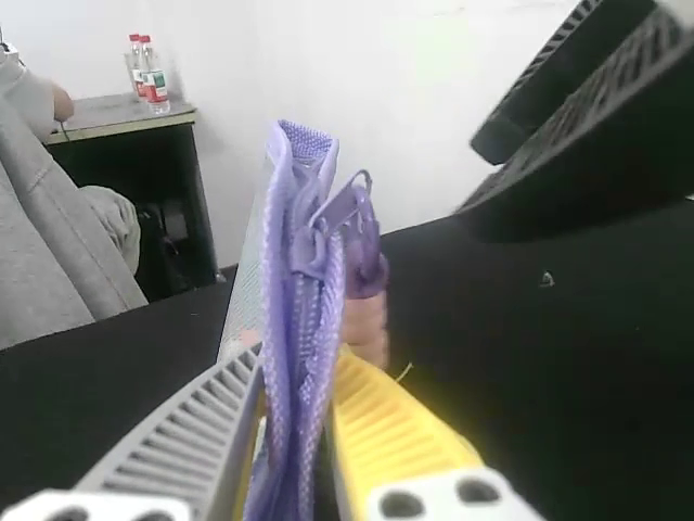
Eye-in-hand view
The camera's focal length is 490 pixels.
For pixel x=455, y=490 versus pixel x=449, y=353, the deeper object is pixel x=449, y=353.
Along the camera's viewing axis, pixel x=299, y=359 is 113 mm out.
The camera sees pixel x=359, y=475 at a depth of 81 mm.
Pixel x=377, y=414 appears at a camera distance of 98 mm.
